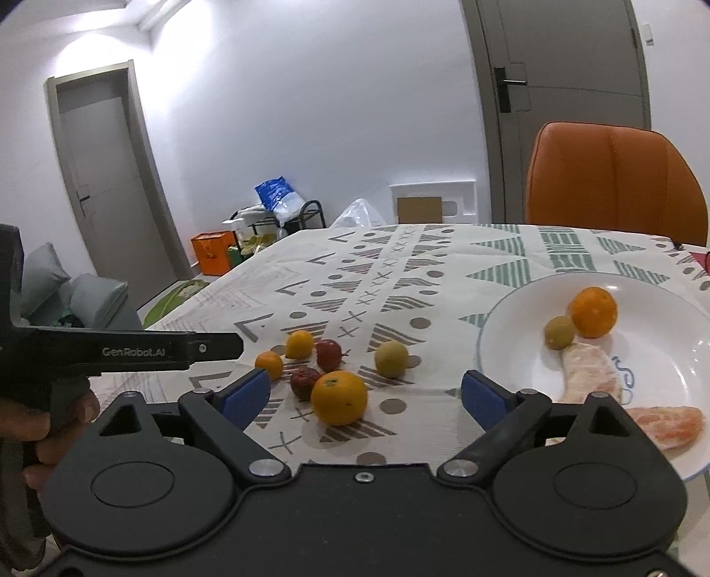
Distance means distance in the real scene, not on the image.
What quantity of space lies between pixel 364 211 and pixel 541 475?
1695 mm

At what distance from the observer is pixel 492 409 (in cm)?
10.1

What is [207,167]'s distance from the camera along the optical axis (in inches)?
86.04

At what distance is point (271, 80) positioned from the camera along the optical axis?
1654 mm

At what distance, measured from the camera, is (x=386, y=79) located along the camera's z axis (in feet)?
4.729

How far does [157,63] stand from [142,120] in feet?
1.738

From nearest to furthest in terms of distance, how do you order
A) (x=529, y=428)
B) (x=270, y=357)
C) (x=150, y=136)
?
(x=529, y=428)
(x=270, y=357)
(x=150, y=136)

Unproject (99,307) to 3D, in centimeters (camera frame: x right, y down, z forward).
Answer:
(-123.4, 6.8, 117.5)

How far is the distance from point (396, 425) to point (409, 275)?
0.204 meters

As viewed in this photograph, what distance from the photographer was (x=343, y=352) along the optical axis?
282 millimetres

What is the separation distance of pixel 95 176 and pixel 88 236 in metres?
0.464

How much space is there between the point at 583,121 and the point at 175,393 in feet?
5.715

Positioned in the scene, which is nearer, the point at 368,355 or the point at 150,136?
the point at 368,355

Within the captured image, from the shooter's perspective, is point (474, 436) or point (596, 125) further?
point (596, 125)

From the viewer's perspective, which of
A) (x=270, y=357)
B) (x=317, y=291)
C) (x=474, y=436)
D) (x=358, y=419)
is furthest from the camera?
(x=317, y=291)

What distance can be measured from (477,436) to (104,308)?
162.3 cm

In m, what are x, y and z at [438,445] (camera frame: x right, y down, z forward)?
(0.045, 0.093, 0.185)

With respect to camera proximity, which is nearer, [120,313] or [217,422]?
[217,422]

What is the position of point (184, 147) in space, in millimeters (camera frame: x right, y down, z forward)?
(-1424, -1153, 2164)

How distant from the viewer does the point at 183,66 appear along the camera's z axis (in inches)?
69.91

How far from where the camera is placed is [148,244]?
2332 millimetres

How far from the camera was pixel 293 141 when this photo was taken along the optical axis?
72.09 inches

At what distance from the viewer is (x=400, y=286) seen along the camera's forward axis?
13.85 inches
